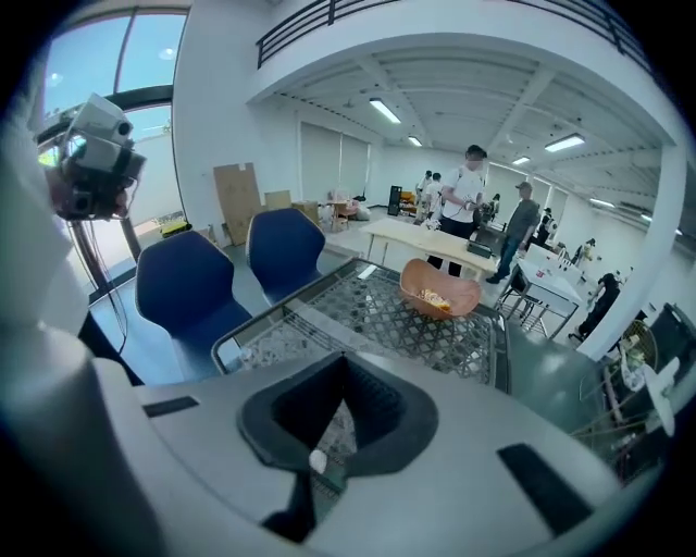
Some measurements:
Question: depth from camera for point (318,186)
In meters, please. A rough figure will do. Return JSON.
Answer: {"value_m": 3.9}

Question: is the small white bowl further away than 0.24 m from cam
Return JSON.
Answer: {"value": null}

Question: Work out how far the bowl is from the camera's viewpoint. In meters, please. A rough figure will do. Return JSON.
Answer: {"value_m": 0.5}

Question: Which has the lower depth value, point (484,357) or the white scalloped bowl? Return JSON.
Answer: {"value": null}

